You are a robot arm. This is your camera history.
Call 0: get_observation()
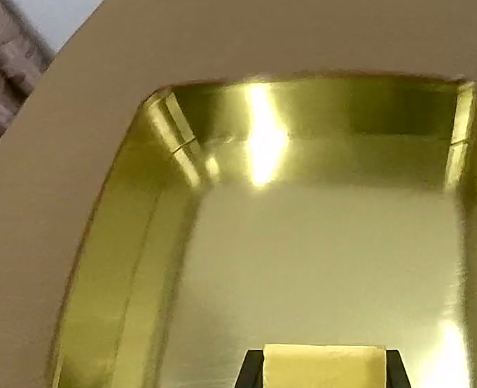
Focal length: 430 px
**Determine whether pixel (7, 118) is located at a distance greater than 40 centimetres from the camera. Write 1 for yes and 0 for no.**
1

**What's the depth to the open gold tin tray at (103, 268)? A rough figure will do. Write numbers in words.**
Nineteen centimetres.

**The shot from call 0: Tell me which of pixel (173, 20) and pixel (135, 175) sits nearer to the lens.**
Pixel (135, 175).

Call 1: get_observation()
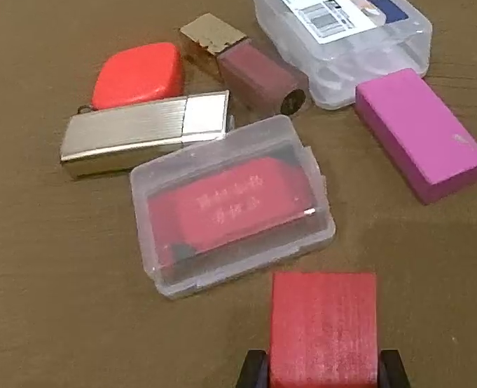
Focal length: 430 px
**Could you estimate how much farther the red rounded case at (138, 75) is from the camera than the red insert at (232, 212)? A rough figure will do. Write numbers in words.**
Six centimetres.

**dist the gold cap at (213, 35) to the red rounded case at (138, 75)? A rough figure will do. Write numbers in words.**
Four centimetres.

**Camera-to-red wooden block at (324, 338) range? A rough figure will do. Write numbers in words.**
Eleven centimetres.

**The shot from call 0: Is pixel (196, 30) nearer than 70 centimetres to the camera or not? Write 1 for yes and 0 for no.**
1

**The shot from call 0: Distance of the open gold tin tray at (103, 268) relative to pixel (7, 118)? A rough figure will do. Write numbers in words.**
Sixty-three centimetres.

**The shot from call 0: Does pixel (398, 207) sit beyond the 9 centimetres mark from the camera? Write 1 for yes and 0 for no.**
1

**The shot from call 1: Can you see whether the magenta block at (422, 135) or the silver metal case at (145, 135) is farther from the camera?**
The silver metal case.

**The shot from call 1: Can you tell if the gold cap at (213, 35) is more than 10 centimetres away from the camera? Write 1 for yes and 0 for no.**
1

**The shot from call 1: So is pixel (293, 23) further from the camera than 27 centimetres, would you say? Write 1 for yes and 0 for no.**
0

